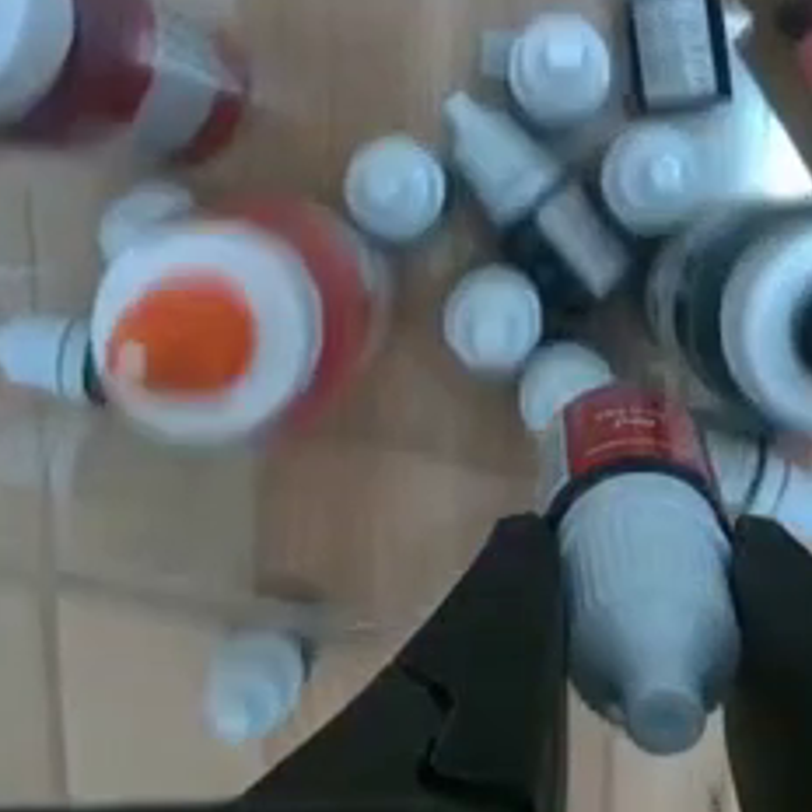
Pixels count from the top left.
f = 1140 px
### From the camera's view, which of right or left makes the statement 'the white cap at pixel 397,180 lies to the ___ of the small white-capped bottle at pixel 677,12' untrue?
Right.

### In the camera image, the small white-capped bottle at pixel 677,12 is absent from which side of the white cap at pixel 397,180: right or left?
Left.

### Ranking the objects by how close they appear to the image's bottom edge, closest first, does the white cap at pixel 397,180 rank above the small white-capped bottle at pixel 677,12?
Yes.

